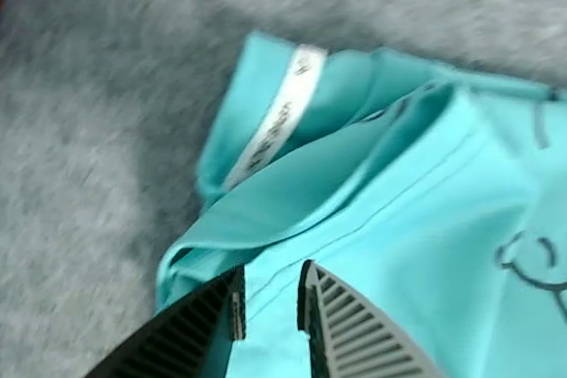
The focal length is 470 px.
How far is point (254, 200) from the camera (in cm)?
14.7
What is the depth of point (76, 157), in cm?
17.3
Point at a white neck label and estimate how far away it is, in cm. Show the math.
Location: (277, 116)
Edge pixels: (265, 114), (294, 129)
Span in pixels = √((294 − 265)² + (129 − 114)²) = 33 px
Real span ≈ 1.1 cm
Depth = focal length × real span ÷ span in pixels = 470 × 1.1 ÷ 33 = 15.7 cm
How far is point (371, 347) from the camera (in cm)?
9.4
